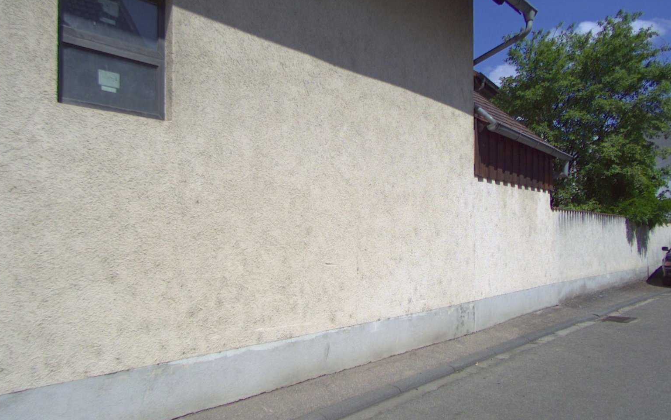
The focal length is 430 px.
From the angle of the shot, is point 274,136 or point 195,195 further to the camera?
point 274,136

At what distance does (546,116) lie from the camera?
12974mm

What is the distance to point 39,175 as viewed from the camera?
2756mm

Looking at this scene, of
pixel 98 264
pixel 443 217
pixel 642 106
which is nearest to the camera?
pixel 98 264

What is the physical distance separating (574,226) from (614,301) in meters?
1.71

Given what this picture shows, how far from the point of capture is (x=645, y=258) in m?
13.5

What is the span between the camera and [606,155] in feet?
42.7

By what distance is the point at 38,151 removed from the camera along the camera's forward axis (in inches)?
109

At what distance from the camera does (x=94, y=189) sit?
2997 mm

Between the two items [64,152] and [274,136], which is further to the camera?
[274,136]

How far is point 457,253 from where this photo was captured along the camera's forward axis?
614cm

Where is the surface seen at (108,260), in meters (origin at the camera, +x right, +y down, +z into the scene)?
(-1.63, 0.35, 3.02)

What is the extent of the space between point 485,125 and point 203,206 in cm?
473

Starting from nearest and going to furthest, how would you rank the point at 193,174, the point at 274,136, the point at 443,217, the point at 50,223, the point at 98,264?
1. the point at 50,223
2. the point at 98,264
3. the point at 193,174
4. the point at 274,136
5. the point at 443,217

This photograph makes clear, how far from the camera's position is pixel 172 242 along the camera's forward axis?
3.38 metres

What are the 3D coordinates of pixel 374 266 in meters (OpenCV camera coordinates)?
(0.44, 0.62, 4.95)

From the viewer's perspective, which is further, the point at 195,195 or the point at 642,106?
the point at 642,106

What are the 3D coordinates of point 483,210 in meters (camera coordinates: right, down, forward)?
(2.28, 0.01, 6.79)

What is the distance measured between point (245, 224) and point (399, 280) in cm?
222

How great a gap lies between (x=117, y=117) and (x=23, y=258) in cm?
112

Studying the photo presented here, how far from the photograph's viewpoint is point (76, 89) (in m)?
3.06

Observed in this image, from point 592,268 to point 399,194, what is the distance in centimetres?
729

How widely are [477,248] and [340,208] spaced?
286 cm
